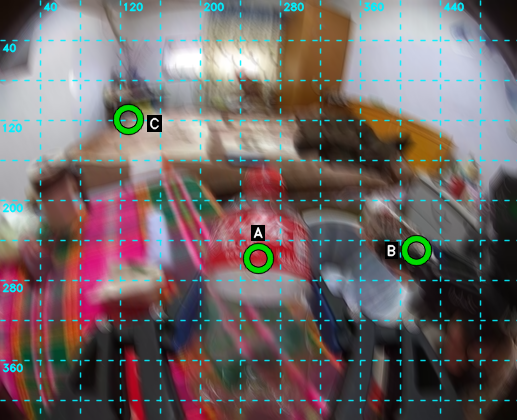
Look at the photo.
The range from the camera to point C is 1168 mm.
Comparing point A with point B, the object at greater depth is point B.
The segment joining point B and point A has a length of 133 mm.
